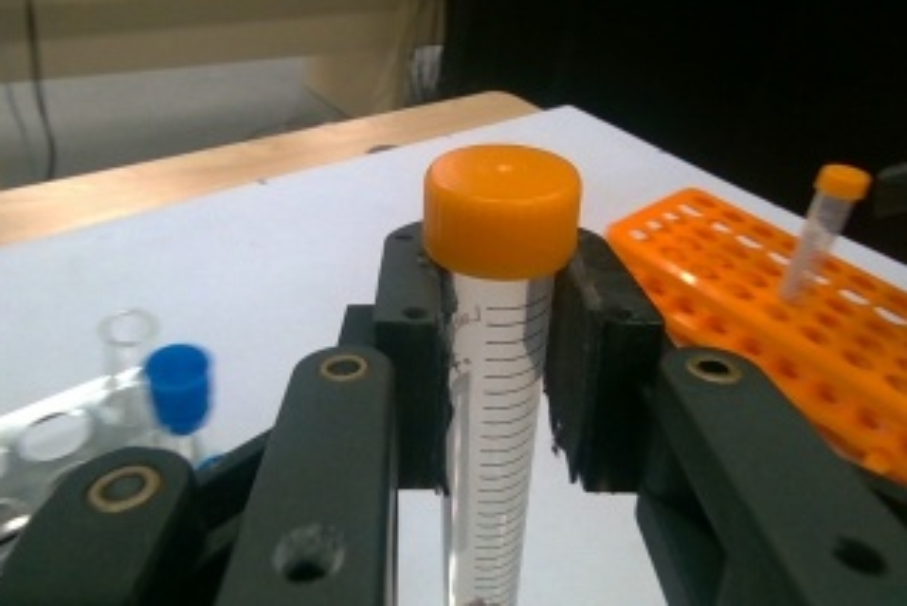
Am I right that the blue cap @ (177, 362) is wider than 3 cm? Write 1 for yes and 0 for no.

0

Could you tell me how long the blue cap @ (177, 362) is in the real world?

roughly 2.3 cm

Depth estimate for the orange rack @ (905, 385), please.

roughly 31.8 cm

